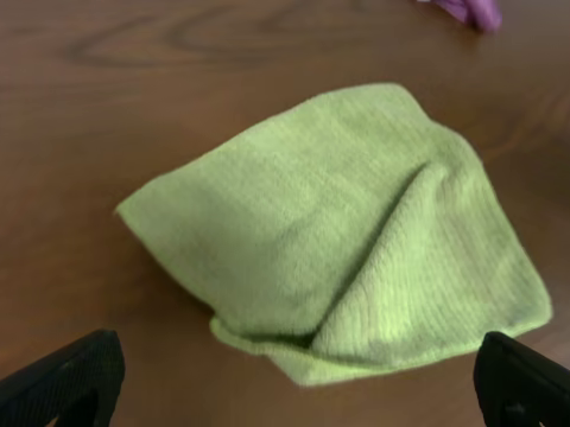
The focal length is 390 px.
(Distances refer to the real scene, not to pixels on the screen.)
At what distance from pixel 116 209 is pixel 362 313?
190 mm

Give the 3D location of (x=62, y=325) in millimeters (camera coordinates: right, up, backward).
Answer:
(-136, -69, -238)

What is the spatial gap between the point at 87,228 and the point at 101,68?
15.8 centimetres

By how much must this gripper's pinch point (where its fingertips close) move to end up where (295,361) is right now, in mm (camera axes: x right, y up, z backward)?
(4, -54, -132)

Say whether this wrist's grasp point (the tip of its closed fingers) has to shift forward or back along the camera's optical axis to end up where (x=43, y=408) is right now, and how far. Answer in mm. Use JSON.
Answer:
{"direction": "back", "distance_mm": 26}

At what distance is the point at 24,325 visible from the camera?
23.3 centimetres

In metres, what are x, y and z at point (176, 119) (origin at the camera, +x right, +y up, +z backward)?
(-0.093, 0.081, -0.334)

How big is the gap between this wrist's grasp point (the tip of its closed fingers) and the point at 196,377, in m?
0.169

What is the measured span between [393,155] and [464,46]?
246 mm

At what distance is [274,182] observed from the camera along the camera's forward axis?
322mm

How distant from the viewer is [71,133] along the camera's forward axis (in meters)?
0.304

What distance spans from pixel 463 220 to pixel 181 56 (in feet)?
1.005

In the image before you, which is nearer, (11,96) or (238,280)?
(238,280)

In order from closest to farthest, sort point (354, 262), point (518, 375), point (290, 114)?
point (518, 375)
point (354, 262)
point (290, 114)

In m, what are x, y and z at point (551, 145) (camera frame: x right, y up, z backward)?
(0.307, 0.078, -0.431)

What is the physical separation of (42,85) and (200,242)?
19.1 centimetres

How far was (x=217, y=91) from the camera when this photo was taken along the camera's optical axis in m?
0.359

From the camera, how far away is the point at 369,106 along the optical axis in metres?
0.371

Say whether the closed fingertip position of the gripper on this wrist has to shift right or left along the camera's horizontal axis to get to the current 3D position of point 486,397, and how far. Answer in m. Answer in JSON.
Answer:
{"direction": "right", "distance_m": 0.046}

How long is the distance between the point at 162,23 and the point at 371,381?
378 mm

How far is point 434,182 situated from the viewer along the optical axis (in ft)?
1.154

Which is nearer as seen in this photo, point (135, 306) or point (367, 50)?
point (135, 306)

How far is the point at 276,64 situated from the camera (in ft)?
1.295

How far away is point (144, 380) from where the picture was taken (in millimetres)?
233

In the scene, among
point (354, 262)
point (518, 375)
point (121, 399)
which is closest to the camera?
point (518, 375)

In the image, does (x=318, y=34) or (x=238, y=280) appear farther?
(x=318, y=34)

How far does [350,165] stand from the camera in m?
0.347
